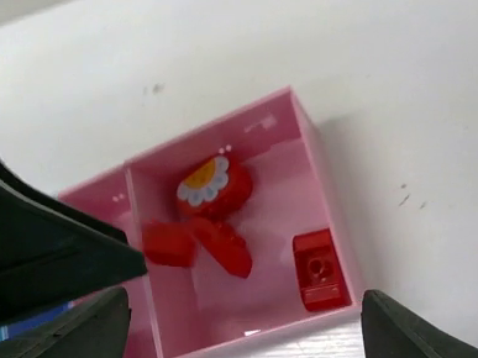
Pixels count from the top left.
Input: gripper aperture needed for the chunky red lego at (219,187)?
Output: 64 mm.
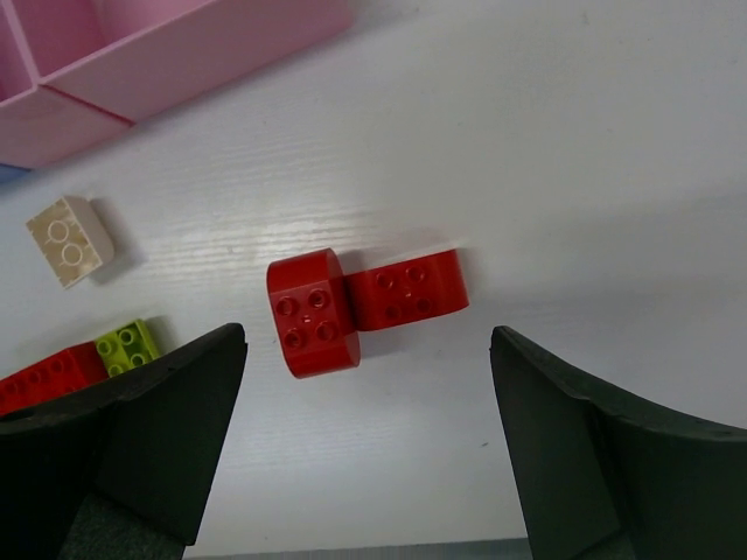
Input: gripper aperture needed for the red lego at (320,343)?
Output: 37 mm.
